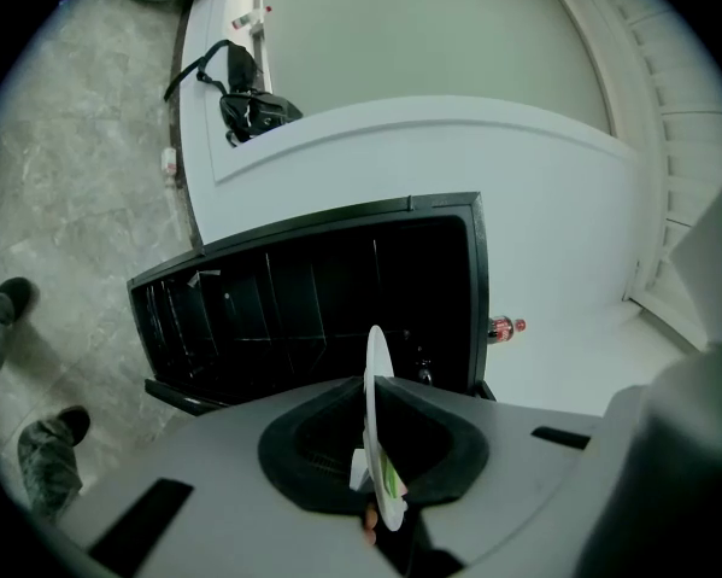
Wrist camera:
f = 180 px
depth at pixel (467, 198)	19.6 centimetres
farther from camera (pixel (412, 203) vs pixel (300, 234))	Pixel (300, 234)
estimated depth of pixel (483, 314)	22.4 centimetres
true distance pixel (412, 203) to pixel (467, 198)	7.2 centimetres
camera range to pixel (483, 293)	21.9 centimetres
